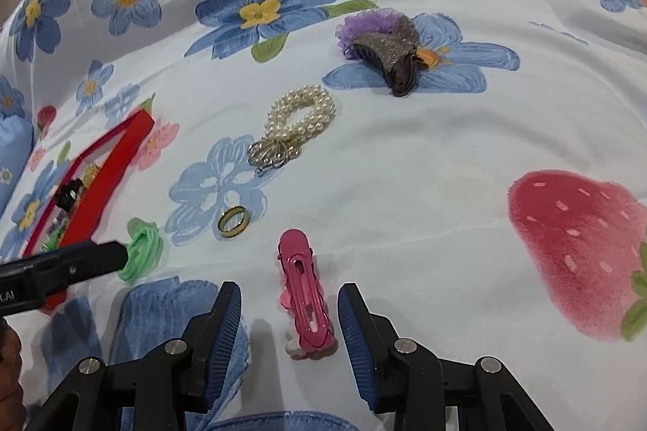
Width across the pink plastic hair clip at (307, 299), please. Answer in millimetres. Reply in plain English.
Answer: Measured across, the pink plastic hair clip at (307, 299) comes to 20 mm.
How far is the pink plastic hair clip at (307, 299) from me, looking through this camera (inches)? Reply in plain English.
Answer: The pink plastic hair clip at (307, 299) appears at a camera distance of 5.1 in.
